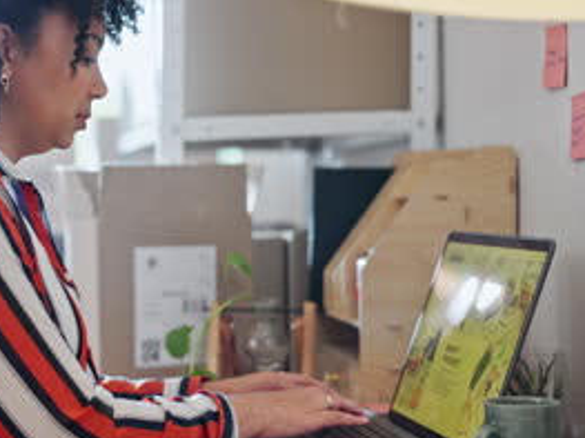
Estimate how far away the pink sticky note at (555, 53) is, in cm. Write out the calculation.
Edge pixels: (557, 24), (554, 90)
Actual span ≈ 8.7 cm
Span in pixels = sqrt((557 - 554)^2 + (90 - 24)^2) = 66 px
Focal length ≈ 1160 px
Depth = focal length * actual span / span in pixels = 1160 * 8.7 / 66 = 152.9 cm
